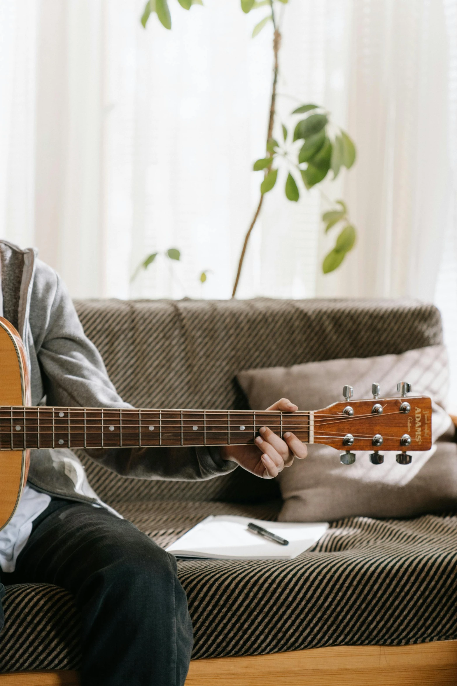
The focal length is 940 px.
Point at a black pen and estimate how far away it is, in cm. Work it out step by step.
Pixel: (267, 534)
Endpoints: (247, 525), (287, 544)
Apparent size = sqrt((287 - 247)**2 + (544 - 525)**2) = 44 px
Actual size ~ 7.5 cm
Depth = focal length * actual size / apparent size = 940 * 7.5 / 44 = 160.2 cm
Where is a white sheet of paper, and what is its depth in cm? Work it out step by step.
Pixel: (244, 539)
Endpoints: (166, 549), (324, 532)
Apparent size = sqrt((324 - 166)**2 + (549 - 532)**2) = 159 px
Actual size ~ 25.8 cm
Depth = focal length * actual size / apparent size = 940 * 25.8 / 159 = 152.5 cm
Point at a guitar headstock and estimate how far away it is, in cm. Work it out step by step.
Pixel: (375, 425)
Endpoints: (314, 428), (430, 422)
Apparent size = sqrt((430 - 314)**2 + (428 - 422)**2) = 116 px
Actual size ~ 16.7 cm
Depth = focal length * actual size / apparent size = 940 * 16.7 / 116 = 135.3 cm
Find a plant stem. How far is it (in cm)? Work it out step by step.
Pixel: (269, 136)
Endpoints: (234, 296), (271, 0)
Apparent size = sqrt((271 - 234)**2 + (296 - 0)**2) = 298 px
Actual size ~ 66.1 cm
Depth = focal length * actual size / apparent size = 940 * 66.1 / 298 = 208.5 cm
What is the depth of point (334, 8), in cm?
224.0
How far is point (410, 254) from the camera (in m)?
2.340
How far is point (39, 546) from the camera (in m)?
1.382
